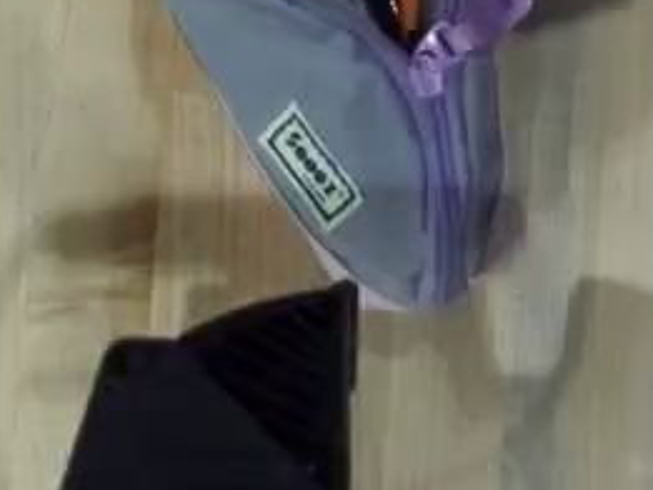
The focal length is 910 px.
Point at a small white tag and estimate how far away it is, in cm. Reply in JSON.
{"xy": [326, 186], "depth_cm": 29.7}
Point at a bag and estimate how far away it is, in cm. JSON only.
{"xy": [364, 118], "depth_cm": 27.5}
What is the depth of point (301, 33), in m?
0.274
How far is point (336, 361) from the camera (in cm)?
16.1
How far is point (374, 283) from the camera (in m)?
0.309
